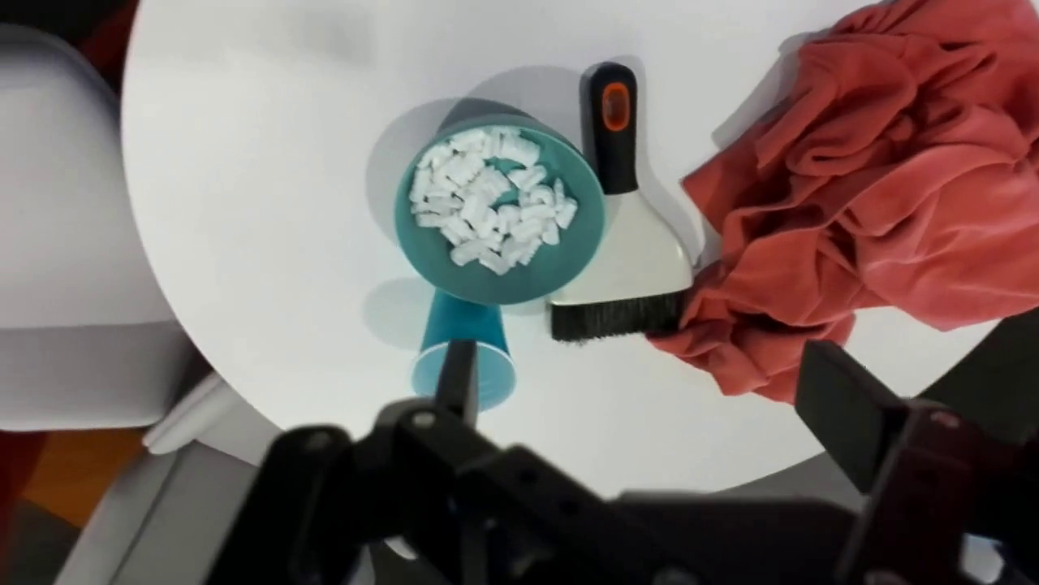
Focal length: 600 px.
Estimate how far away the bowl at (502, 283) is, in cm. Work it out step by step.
True size ≈ 16.7 cm
Edge pixels: (429, 282), (569, 142)
Apparent size = √((569 − 429)² + (282 − 142)²) = 198 px
Distance = focal length × true size ÷ apparent size = 600 × 16.7 ÷ 198 = 50.6 cm
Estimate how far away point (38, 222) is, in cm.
84.0
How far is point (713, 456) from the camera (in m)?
0.815
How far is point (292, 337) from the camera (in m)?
0.636
